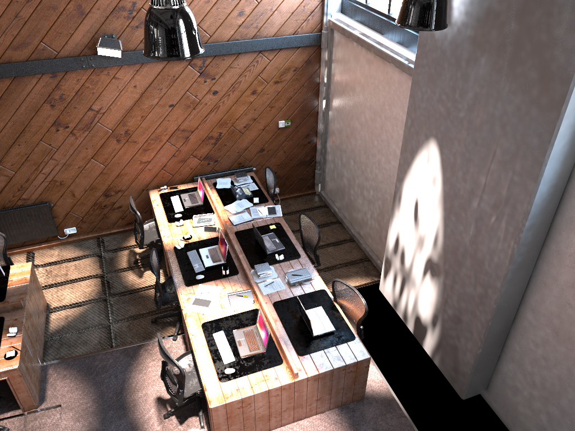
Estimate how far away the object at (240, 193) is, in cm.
774.6
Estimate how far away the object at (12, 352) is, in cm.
523.7
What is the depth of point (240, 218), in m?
7.226
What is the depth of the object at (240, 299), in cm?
588.4
